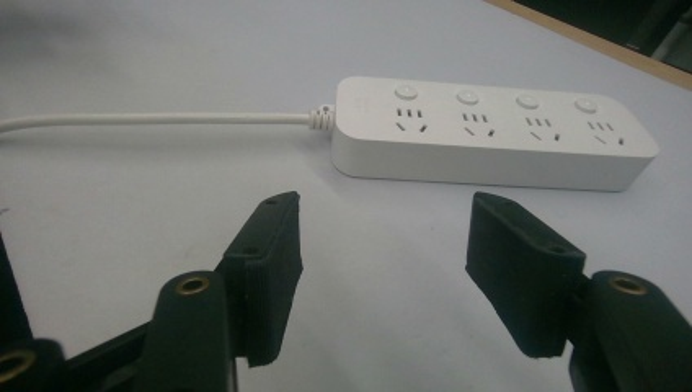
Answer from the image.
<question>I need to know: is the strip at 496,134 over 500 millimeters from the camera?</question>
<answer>No</answer>
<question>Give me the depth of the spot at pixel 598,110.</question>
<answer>241 millimeters</answer>
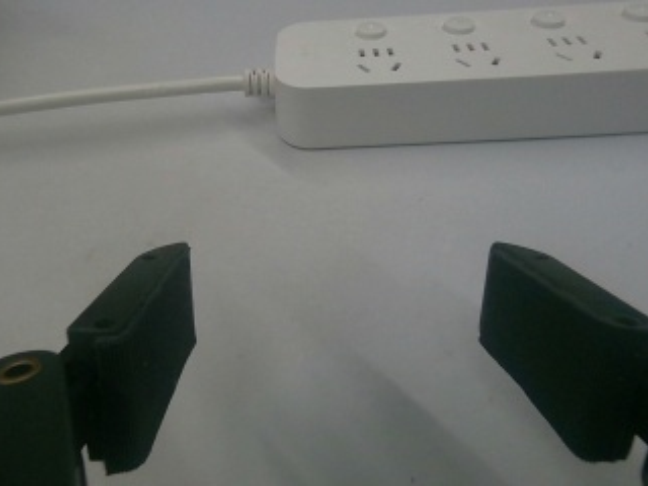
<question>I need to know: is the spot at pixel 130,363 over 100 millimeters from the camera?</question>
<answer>No</answer>
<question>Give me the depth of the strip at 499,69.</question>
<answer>185 millimeters</answer>
